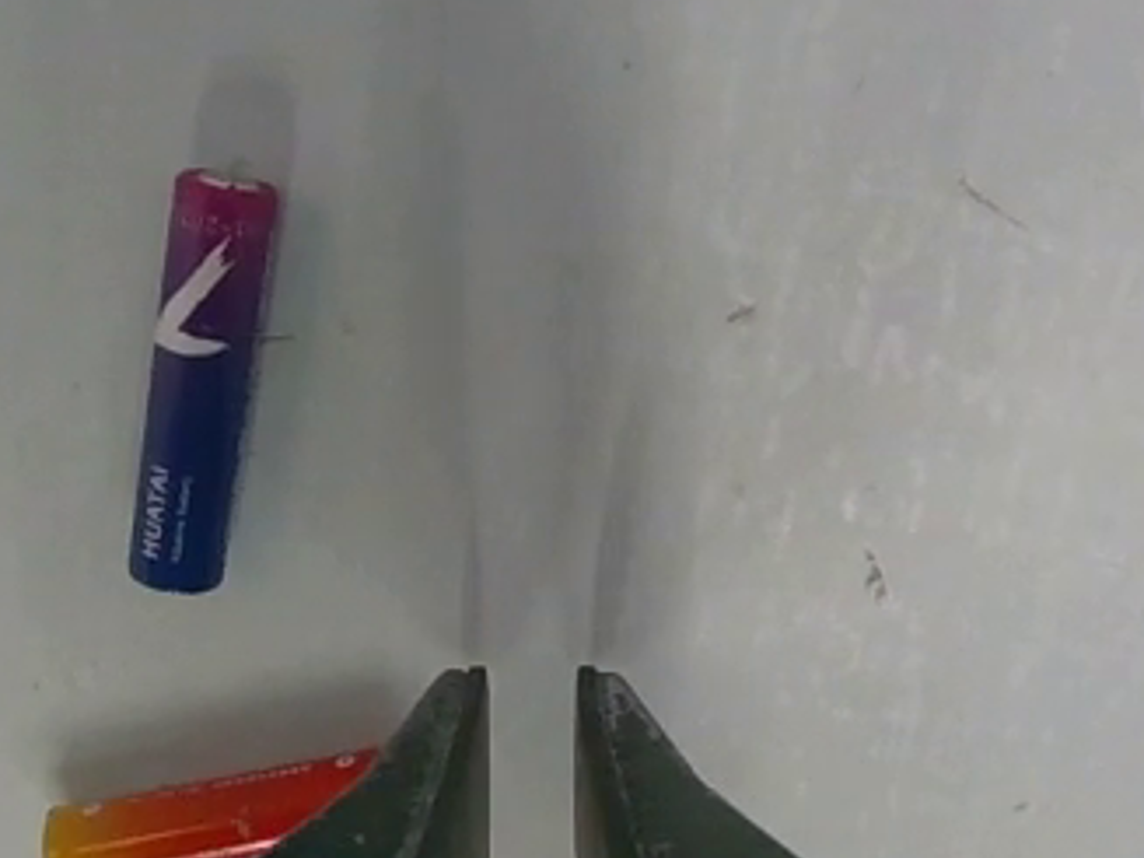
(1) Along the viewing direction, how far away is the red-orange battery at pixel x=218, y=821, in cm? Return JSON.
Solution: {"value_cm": 15.6}
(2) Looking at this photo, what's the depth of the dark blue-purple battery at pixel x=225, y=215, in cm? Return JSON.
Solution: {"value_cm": 13.1}
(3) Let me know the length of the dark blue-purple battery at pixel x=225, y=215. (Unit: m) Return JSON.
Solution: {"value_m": 0.043}
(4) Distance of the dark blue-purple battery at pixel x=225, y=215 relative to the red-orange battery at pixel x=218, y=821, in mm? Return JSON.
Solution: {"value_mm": 68}
